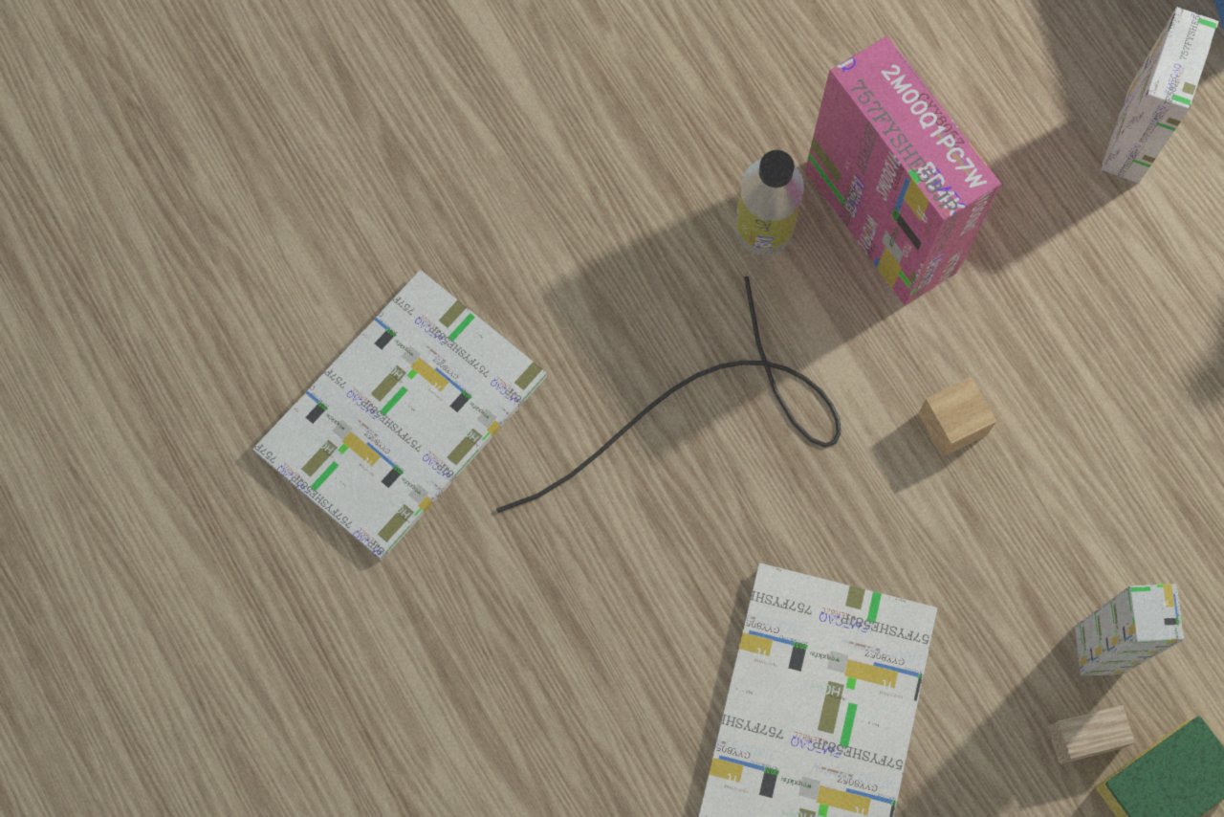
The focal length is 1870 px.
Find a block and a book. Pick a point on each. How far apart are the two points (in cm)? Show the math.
Block: pixel (956, 416), depth ≈ 164.4 cm
Book: pixel (400, 414), depth ≈ 167.9 cm
Gap across the image ≈ 49.4 cm
Depth gap = 167.9 − 164.4 = 3.5 cm
Distance = √(gap across the image² + depth gap²) = √(49.4² + 3.5²) = 49.5 cm
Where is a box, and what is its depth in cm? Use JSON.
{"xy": [898, 170], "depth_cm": 155.0}
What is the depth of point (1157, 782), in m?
1.561
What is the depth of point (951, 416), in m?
1.644
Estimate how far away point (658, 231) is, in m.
1.743
